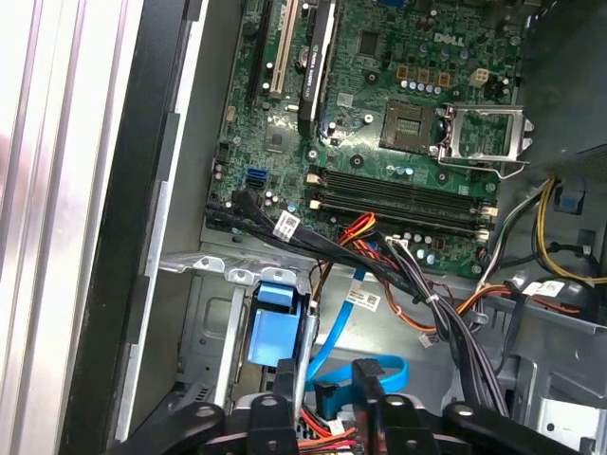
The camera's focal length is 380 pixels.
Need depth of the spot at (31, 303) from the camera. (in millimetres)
About 342 mm from the camera.

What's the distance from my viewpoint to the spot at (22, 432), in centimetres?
34.1 cm or so.

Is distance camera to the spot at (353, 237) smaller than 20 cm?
no

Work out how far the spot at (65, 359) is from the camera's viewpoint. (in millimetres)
Roughly 342 mm from the viewpoint.

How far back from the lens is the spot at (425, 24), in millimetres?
Roughly 322 mm from the viewpoint.

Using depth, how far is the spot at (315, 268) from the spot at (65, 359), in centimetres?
It comes to 25.1 cm.

